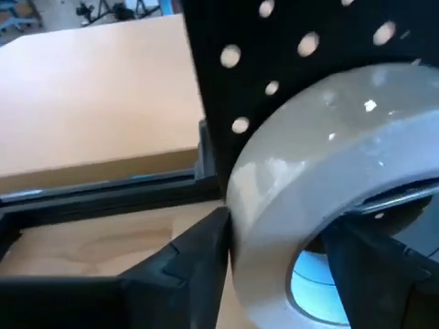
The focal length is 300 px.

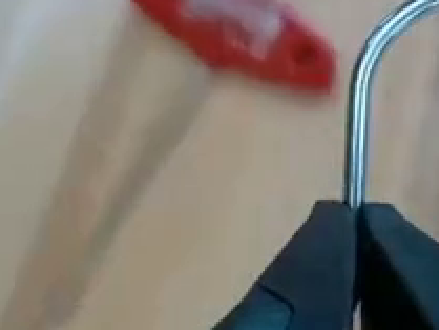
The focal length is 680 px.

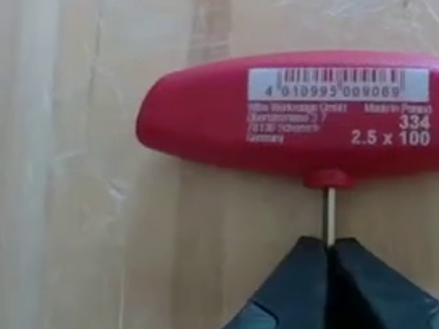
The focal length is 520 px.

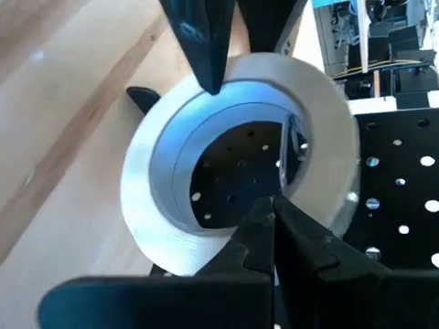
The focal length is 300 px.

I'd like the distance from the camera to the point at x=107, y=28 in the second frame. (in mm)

approx. 233 mm

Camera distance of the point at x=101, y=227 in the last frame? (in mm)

approx. 150 mm

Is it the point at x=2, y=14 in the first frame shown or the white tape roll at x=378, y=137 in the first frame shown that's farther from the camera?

the point at x=2, y=14 in the first frame shown

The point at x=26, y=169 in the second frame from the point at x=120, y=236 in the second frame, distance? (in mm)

approx. 41 mm

